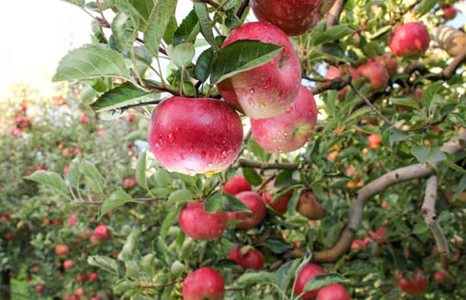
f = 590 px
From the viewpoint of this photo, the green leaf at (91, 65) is 19.0 in away.
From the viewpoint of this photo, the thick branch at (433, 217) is 35.7 in away.
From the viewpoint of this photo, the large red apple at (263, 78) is 20.3 in away.
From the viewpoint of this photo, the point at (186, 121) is 20.5 in away.
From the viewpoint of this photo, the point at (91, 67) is 19.0 in away.
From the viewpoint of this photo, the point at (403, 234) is 47.7 in away.
